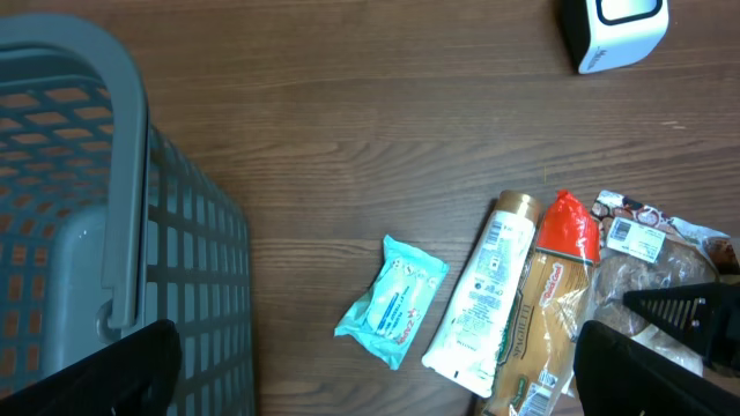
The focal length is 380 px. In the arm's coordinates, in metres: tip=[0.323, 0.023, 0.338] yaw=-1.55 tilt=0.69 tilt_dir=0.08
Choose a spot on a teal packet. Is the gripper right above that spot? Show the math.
Teal packet: at (382, 319)
Going straight down, the gripper lands at: (383, 307)
Gap right in the picture ≈ -0.001 m
Gap up in the picture ≈ -0.013 m
Picture right, in the arm's axes = (cos(yaw), sin(yaw)) = (cos(-1.55), sin(-1.55)) = (0.021, -1.000)
Picture up, in the arm's axes = (-sin(yaw), cos(yaw)) = (1.000, 0.021)
Move = gap right × picture right + gap up × picture up = -0.001 × (0.021, -1.000) + (-0.013) × (1.000, 0.021) = (-0.013, 0.001) m
Target = tip + move = (0.323, 0.023) + (-0.013, 0.001) = (0.310, 0.024) m
Distance to move = √((-0.013)² + 0.001²) = 0.013 m
Lined up (within 0.02 m)? 0.013 < 0.02, so yes
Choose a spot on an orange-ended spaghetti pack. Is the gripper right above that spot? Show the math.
Orange-ended spaghetti pack: at (535, 358)
Going straight down, the gripper lands at: (383, 307)
Gap right in the picture ≈ 0.149 m
Gap up in the picture ≈ -0.047 m
Picture right, in the arm's axes = (cos(yaw), sin(yaw)) = (cos(-1.55), sin(-1.55)) = (0.021, -1.000)
Picture up, in the arm's axes = (-sin(yaw), cos(yaw)) = (1.000, 0.021)
Move = gap right × picture right + gap up × picture up = 0.149 × (0.021, -1.000) + (-0.047) × (1.000, 0.021) = (-0.044, -0.150) m
Target = tip + move = (0.323, 0.023) + (-0.044, -0.150) = (0.279, -0.127) m
Distance to move = √((-0.044)² + (-0.150)²) = 0.156 m
Lined up (within 0.02 m)? 0.156 ≥ 0.02, so no
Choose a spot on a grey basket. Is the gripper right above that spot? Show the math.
Grey basket: at (124, 235)
Going straight down, the gripper lands at: (383, 307)
Gap right in the picture ≈ -0.117 m
Gap up in the picture ≈ 0.036 m
Picture right, in the arm's axes = (cos(yaw), sin(yaw)) = (cos(-1.55), sin(-1.55)) = (0.021, -1.000)
Picture up, in the arm's axes = (-sin(yaw), cos(yaw)) = (1.000, 0.021)
Move = gap right × picture right + gap up × picture up = -0.117 × (0.021, -1.000) + 0.036 × (1.000, 0.021) = (0.034, 0.118) m
Target = tip + move = (0.323, 0.023) + (0.034, 0.118) = (0.357, 0.141) m
Distance to move = √(0.034² + 0.118²) = 0.123 m
Lined up (within 0.02 m)? 0.123 ≥ 0.02, so no
